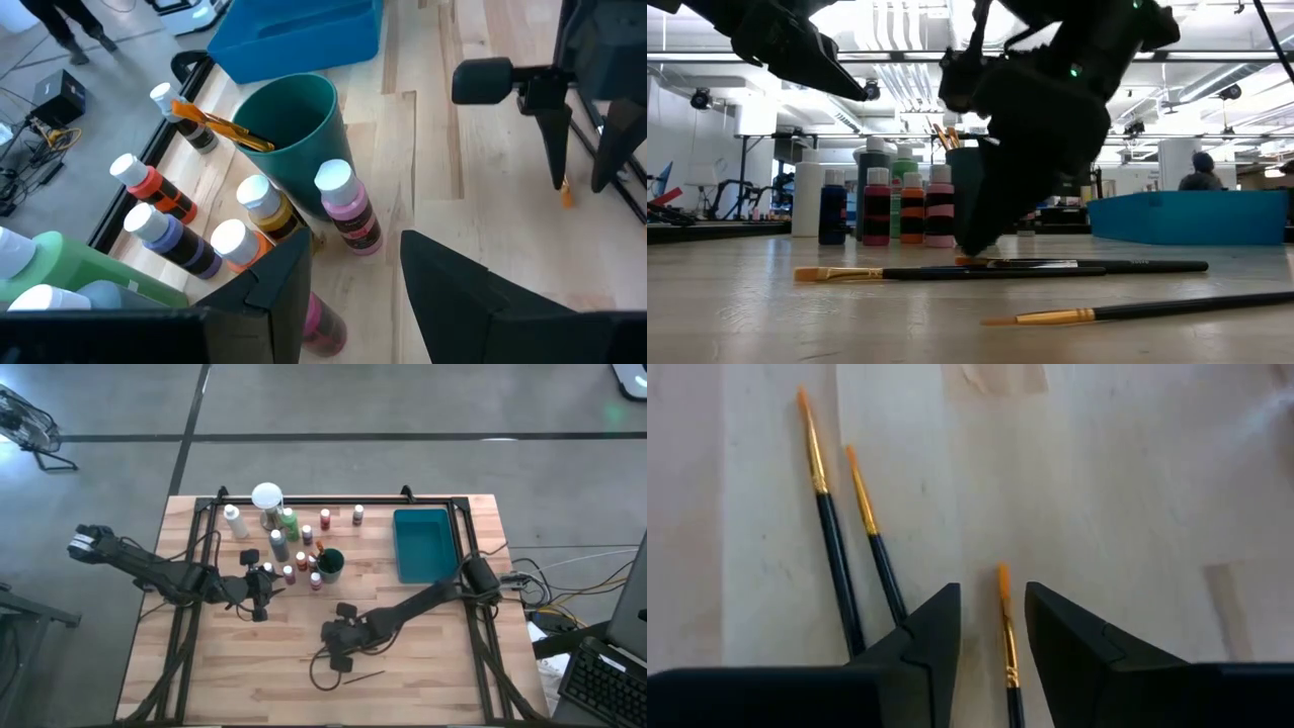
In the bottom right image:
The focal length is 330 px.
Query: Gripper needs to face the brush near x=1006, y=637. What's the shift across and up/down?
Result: Right by 0.003 meters / down by 0.016 meters.
